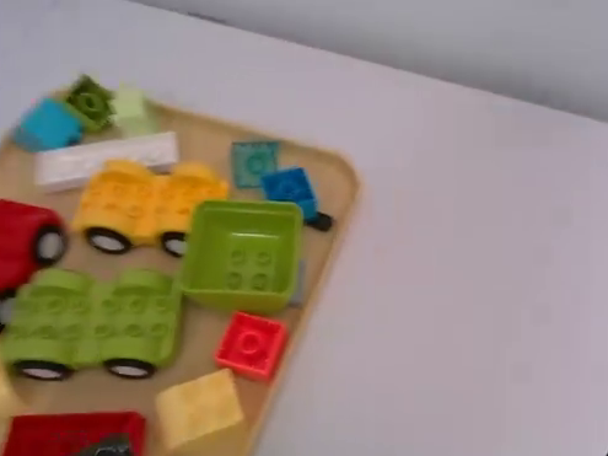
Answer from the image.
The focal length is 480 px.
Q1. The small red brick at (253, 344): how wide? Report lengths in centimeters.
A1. 3.4 cm

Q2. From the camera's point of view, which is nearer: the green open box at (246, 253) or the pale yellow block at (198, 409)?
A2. the pale yellow block

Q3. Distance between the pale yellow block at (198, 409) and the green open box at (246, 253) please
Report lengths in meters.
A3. 0.100 m

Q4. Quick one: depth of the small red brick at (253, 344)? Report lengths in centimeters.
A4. 27.9 cm

